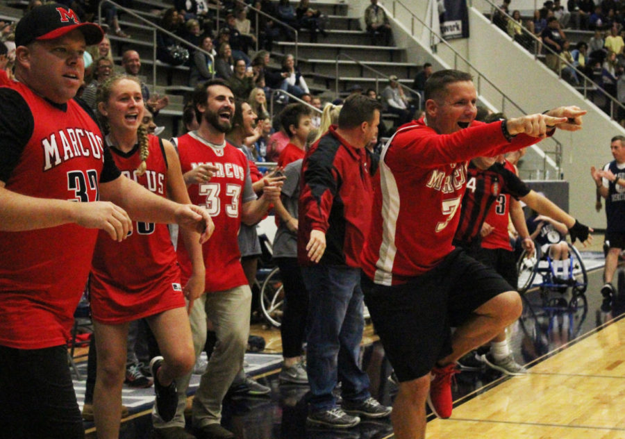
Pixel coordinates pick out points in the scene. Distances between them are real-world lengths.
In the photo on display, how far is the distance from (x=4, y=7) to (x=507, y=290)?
9875 millimetres

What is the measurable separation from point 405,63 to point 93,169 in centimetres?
2004

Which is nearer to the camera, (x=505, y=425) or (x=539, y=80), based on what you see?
(x=505, y=425)

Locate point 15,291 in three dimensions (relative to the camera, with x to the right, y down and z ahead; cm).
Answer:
(-101, 24, 301)

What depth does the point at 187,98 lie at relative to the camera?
1295 centimetres

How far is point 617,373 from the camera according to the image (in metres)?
6.66

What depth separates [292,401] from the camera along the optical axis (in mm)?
5898

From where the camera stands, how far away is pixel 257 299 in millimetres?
8578

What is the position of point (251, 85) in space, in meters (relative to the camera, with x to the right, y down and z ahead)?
(-0.89, -1.95, 12.89)

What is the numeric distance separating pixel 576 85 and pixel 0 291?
811 inches

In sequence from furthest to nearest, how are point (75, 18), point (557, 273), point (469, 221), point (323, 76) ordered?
point (323, 76) → point (557, 273) → point (469, 221) → point (75, 18)

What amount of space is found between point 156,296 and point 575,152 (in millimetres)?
18749

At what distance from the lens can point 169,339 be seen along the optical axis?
419 centimetres

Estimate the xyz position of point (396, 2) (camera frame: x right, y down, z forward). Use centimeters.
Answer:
(225, -577, 2348)

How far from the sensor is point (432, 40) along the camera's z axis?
892 inches

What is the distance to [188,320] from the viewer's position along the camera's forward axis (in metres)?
4.35

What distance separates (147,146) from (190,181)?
0.45 metres

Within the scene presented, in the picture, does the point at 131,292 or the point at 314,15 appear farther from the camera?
the point at 314,15

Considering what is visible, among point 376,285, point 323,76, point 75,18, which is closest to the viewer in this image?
point 75,18

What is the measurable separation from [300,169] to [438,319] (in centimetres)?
255

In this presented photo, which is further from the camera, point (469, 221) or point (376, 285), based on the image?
point (469, 221)

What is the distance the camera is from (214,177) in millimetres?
5211

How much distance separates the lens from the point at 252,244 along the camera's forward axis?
22.0 ft
